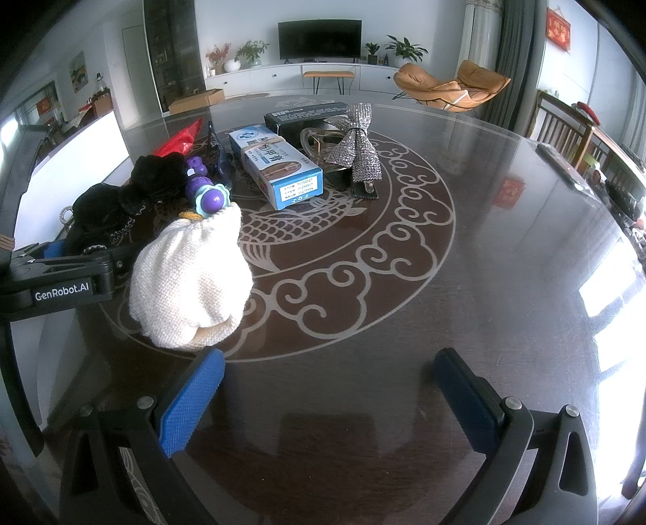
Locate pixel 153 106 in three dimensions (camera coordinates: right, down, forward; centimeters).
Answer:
(-254.2, -248.6, 229.5)

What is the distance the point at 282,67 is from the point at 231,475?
3138 mm

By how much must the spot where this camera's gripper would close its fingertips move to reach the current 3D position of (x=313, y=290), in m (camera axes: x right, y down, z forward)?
(-0.009, -0.027, 0.021)

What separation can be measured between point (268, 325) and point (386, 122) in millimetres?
357

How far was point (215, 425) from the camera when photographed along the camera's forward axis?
3.99 inches

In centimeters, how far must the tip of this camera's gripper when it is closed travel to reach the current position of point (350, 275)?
4.8

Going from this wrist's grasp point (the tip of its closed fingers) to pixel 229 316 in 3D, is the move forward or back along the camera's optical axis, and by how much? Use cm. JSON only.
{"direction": "back", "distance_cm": 2.2}

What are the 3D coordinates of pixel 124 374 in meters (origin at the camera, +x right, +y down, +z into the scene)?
(-0.131, 0.064, 0.110)

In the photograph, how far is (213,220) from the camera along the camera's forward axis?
122 millimetres

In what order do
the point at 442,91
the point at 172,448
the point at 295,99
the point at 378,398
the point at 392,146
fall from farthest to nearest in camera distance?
the point at 442,91
the point at 295,99
the point at 392,146
the point at 378,398
the point at 172,448

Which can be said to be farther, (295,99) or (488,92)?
(488,92)

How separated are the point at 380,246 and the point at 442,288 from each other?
53mm

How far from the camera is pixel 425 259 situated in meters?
0.17

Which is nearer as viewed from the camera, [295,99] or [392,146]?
[392,146]

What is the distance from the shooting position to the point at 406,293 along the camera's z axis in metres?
0.15

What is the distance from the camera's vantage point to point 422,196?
21.1 cm

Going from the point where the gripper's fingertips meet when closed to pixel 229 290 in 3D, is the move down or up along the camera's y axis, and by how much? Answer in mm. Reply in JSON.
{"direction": "up", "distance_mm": 30}

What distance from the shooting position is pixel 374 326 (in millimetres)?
136

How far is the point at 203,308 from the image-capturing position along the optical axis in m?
0.10

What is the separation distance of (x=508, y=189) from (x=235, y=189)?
0.32 meters

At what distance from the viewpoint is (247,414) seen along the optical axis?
107 millimetres

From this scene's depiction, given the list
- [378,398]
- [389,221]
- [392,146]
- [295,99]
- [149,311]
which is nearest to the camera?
[149,311]

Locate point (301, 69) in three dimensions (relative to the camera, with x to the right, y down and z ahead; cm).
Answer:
(-28.4, -227.9, 202.0)

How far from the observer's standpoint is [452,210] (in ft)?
0.66

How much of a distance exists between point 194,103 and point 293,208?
3020 mm

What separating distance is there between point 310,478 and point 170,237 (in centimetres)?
13.7
